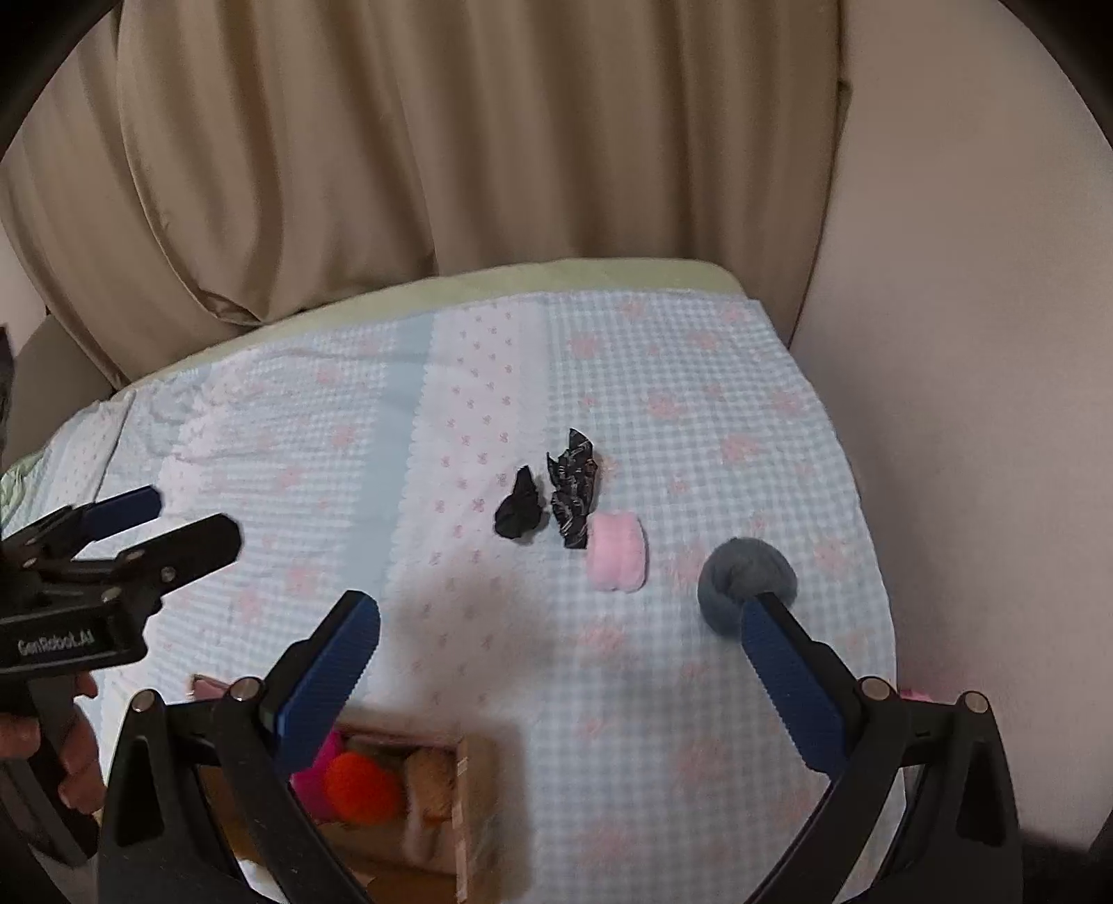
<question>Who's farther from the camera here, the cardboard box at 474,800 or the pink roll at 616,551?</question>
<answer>pink roll</answer>
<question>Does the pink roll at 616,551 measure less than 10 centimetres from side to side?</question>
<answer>yes</answer>
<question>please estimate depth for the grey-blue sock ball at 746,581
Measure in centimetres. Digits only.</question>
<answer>32.6</answer>
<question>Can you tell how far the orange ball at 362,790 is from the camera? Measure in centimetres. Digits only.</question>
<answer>25.5</answer>
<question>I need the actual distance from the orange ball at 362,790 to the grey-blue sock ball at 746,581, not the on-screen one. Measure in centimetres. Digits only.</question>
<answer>37.3</answer>
